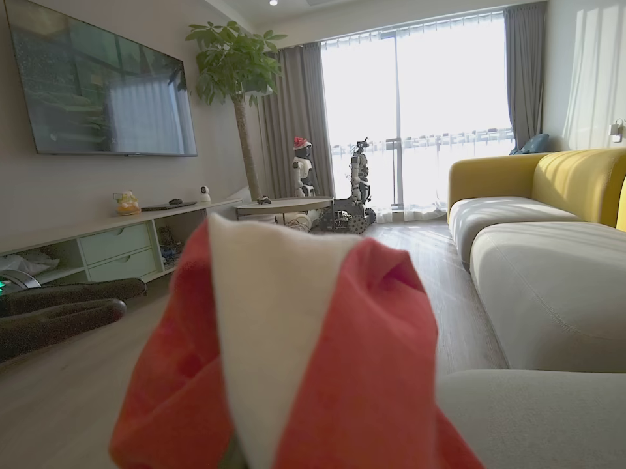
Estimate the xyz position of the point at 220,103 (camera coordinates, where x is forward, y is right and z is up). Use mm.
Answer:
(3150, -902, 1271)

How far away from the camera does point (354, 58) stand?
3799mm

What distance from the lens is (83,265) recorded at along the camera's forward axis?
1559 millimetres

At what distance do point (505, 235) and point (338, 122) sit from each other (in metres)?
3.048

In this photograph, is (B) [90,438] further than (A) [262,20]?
No

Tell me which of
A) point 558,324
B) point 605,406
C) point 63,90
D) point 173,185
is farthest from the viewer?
point 173,185

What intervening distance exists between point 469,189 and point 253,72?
2.167 m

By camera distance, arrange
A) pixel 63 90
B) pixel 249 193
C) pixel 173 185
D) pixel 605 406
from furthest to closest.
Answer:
pixel 249 193, pixel 173 185, pixel 63 90, pixel 605 406

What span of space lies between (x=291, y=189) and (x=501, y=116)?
2504 mm

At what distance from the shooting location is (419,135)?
12.304ft

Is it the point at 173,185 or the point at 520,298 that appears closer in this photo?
the point at 520,298

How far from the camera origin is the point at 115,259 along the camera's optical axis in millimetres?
1708

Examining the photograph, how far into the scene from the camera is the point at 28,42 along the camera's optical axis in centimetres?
157.5

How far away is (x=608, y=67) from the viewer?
2.009 metres

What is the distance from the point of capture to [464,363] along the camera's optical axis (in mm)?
1059

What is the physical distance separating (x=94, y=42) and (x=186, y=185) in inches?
43.37

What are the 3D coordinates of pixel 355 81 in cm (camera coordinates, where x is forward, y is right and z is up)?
(383.6, 50.3, 183.3)

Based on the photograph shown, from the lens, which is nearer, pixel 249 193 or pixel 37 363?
pixel 37 363

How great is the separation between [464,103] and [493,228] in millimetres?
2685

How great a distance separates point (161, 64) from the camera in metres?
2.408

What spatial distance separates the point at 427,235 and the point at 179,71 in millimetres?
2519

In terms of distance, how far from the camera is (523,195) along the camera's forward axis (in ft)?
8.272

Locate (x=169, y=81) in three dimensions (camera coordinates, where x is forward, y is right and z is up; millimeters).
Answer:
(2476, -1100, 1177)
